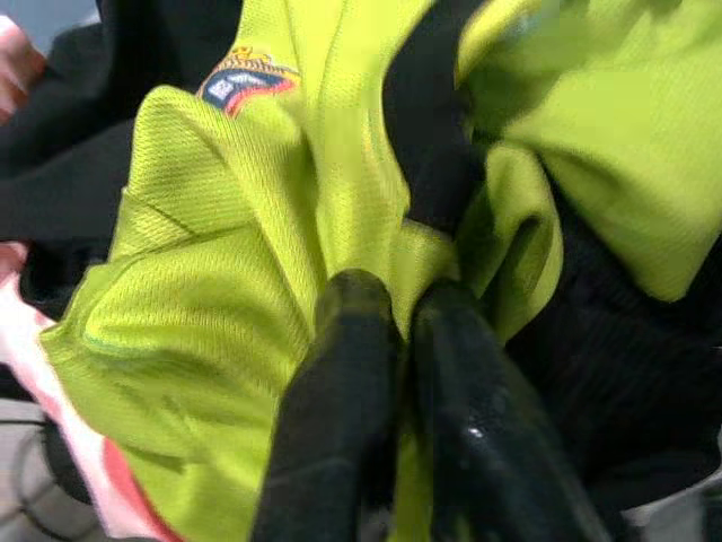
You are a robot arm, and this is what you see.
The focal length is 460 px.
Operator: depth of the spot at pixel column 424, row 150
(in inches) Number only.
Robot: 3
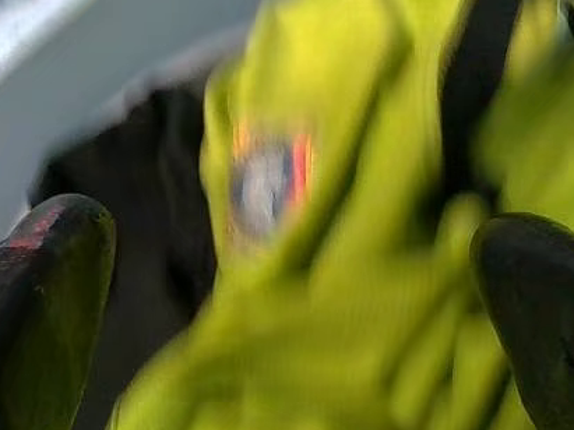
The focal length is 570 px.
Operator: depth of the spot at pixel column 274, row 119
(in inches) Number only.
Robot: 8
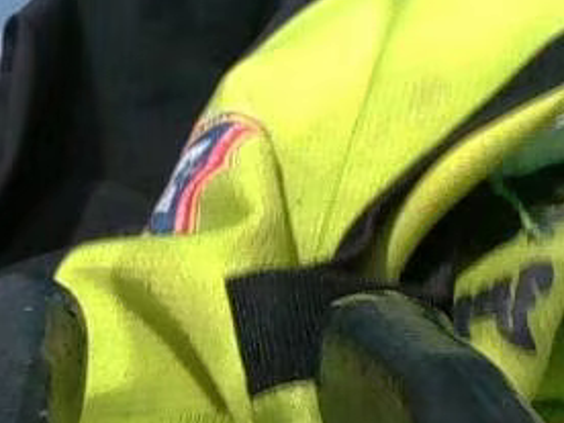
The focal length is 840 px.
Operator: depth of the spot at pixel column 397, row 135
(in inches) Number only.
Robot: 6
